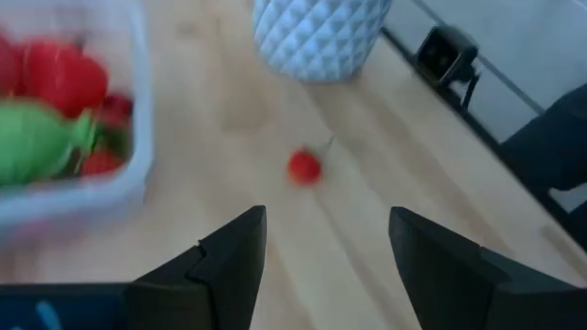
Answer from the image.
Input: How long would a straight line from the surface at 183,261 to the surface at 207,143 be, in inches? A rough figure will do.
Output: 7 in
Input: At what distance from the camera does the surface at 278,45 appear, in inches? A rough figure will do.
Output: 12 in
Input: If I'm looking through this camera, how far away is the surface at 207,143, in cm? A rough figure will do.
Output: 24 cm
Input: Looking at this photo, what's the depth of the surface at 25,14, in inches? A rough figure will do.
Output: 11 in
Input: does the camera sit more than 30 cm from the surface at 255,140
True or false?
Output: False
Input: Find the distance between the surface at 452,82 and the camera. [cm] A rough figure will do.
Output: 33 cm
